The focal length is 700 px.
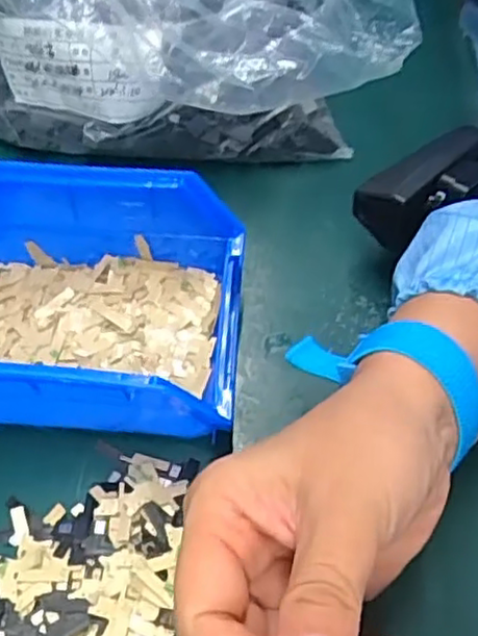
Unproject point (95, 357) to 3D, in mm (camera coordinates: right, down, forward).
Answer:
(-67, 19, 328)

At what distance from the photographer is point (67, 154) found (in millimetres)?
408

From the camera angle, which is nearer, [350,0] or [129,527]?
[129,527]

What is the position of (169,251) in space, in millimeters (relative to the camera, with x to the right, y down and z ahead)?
(-35, -33, 353)

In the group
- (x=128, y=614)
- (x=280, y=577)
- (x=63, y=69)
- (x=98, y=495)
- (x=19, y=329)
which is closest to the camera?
(x=280, y=577)

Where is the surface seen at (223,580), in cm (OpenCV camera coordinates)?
(-0.4, 7.3, 19.4)

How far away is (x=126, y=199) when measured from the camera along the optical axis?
1.055 ft

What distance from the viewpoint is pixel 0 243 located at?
1.154 ft

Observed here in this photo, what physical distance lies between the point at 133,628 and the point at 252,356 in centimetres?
13.6

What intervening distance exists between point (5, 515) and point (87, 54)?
23.0 cm

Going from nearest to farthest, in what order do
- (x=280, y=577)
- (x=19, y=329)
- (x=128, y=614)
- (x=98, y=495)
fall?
(x=280, y=577) < (x=128, y=614) < (x=98, y=495) < (x=19, y=329)

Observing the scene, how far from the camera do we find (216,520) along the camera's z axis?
0.657 feet

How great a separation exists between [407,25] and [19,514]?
1.029 feet

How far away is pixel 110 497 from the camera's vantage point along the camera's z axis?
0.301 m

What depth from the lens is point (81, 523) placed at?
0.968 ft

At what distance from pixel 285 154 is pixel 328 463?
9.98 inches

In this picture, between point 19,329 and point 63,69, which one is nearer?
point 19,329

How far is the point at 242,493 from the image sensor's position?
20.3 centimetres

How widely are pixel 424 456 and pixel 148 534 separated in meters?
0.130

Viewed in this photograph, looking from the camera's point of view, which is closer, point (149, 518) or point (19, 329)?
point (149, 518)

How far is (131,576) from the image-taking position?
280mm

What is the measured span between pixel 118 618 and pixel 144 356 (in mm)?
116

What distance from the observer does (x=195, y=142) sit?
1.285 feet
